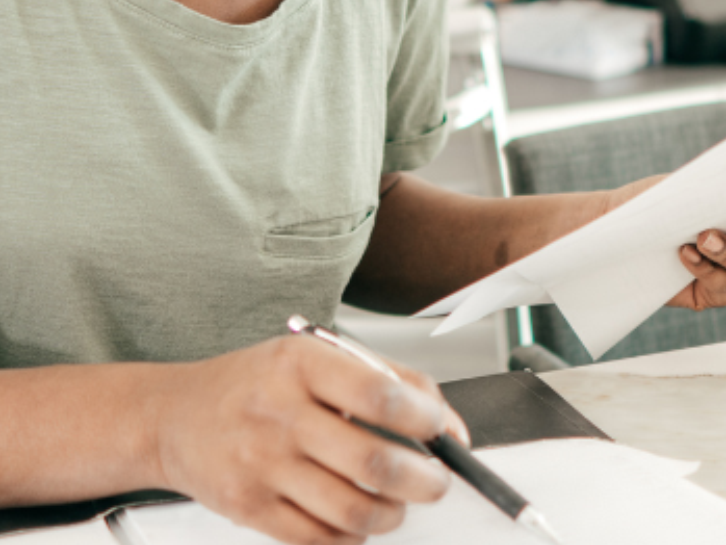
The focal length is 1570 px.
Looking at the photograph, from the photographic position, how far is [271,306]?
0.92 metres

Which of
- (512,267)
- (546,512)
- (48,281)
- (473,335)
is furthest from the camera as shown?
(473,335)

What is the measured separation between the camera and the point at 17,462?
2.03 feet

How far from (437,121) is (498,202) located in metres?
0.09

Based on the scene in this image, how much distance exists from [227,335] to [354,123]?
0.15 m

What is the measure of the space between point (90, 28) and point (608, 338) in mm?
309

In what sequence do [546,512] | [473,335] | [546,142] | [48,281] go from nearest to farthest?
[546,512] < [48,281] < [546,142] < [473,335]

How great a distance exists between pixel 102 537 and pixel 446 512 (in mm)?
128

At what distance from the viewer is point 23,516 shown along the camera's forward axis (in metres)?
0.63

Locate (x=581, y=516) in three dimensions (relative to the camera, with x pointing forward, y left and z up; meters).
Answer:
(0.59, -0.08, -0.09)

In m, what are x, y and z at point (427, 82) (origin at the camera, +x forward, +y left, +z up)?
(1.03, -0.04, 0.13)

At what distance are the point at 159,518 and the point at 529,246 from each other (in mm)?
386

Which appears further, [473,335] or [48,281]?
[473,335]

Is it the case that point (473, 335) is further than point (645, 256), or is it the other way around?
point (473, 335)

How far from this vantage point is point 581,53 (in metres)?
2.12

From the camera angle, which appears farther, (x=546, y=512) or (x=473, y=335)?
(x=473, y=335)

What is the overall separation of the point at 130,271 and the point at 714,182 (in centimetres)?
33

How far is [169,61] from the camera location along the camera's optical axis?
0.83m

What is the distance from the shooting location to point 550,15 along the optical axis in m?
2.21

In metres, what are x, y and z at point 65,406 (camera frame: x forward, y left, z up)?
(0.61, 0.11, -0.05)

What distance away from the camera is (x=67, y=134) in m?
0.82

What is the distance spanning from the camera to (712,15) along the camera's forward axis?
2.07 metres

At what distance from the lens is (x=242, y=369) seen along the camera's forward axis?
0.56 meters
